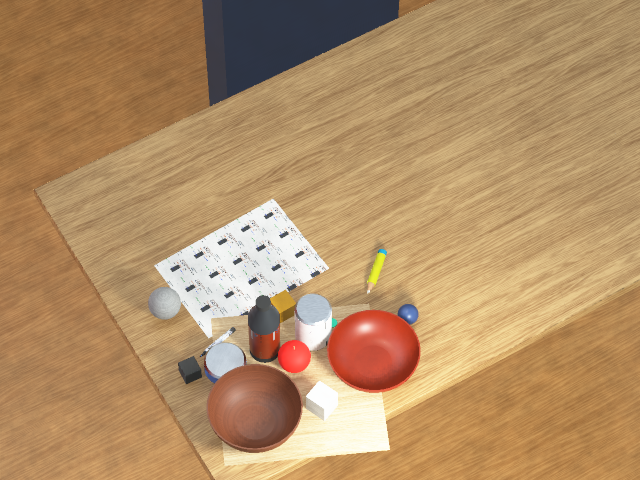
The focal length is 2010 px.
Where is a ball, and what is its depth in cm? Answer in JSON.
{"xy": [164, 303], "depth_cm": 405.0}
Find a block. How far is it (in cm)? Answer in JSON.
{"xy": [284, 305], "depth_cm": 407.2}
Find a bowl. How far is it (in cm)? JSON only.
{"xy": [373, 351], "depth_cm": 405.8}
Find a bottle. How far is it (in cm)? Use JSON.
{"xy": [264, 330], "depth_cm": 393.7}
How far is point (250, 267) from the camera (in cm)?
416.8
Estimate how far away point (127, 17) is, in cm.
570.9
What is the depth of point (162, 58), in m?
5.63
